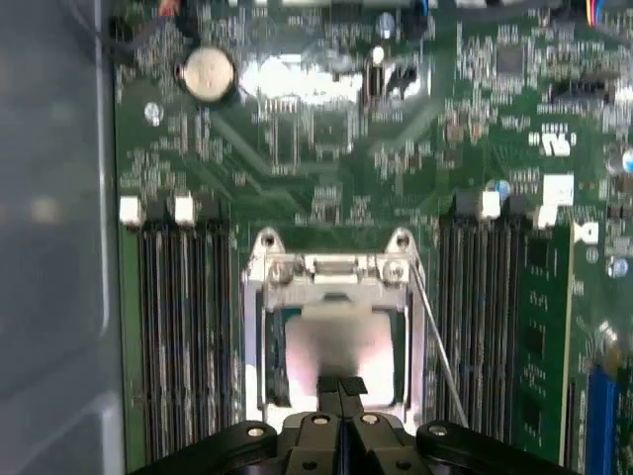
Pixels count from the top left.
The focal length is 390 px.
What's the distance from my viewpoint to the cpu seen at (337, 336)? Answer: 16.1 cm.
Looking at this photo, what's the depth of point (199, 399)? Answer: 16.8 cm.
What's the camera depth reading for the socket seen at (330, 272)? Answer: 16.1 cm.
Figure out whether point (83, 437) or point (29, 69) is nearer the camera. Answer: Point (29, 69).
How far away from the viewer does point (575, 264) sit? Answer: 16.8 cm.
